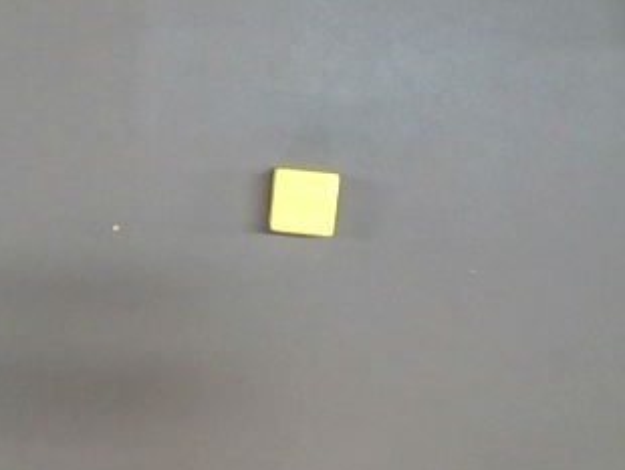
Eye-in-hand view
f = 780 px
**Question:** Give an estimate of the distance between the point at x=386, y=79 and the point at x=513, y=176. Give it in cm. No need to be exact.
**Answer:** The distance is about 13 cm.

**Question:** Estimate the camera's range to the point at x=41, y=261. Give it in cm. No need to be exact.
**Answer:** The camera is 65 cm from the point at x=41, y=261.

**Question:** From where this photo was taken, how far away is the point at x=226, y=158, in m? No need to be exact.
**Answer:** 0.65 m or so.

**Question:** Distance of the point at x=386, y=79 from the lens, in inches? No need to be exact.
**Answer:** Depth: 26 in.

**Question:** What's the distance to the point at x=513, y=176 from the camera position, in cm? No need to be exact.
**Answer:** 67 cm.

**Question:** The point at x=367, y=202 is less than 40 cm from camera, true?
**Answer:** nope

